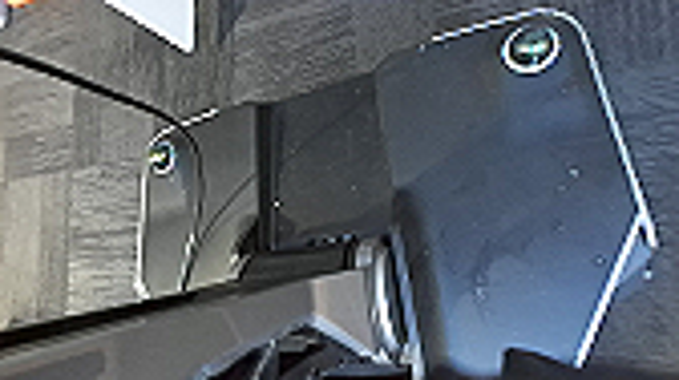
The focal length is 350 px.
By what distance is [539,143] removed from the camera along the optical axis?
376 millimetres

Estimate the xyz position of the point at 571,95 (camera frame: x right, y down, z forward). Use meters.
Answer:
(0.257, -0.104, 0.373)

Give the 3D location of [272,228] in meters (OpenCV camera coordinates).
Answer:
(-0.082, 0.051, 0.505)

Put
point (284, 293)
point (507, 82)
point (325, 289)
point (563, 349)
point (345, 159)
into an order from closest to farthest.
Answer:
point (284, 293) < point (325, 289) < point (563, 349) < point (507, 82) < point (345, 159)

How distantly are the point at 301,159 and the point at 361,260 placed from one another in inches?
9.27

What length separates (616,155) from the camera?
0.348 m

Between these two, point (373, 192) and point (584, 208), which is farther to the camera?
point (373, 192)

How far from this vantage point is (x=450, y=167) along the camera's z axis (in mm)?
408

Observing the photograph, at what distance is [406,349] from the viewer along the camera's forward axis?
1.173 feet

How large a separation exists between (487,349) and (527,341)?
0.039m

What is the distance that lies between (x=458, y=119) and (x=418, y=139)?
0.051 m

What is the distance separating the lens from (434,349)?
1.221ft

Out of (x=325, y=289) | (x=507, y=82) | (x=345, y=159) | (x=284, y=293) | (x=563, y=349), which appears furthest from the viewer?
(x=345, y=159)

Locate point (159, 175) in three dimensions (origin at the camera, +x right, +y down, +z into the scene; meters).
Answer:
(-0.283, -0.029, 0.586)

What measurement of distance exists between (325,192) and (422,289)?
7.28 inches

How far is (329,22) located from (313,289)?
0.586m

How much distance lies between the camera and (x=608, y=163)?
0.349m

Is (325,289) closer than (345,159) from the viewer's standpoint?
Yes

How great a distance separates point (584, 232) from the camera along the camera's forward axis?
34.5cm

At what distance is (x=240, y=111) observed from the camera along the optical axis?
0.555 metres

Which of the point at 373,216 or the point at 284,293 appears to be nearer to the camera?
the point at 284,293

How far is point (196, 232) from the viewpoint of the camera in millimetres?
532

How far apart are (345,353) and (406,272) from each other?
11.3 centimetres
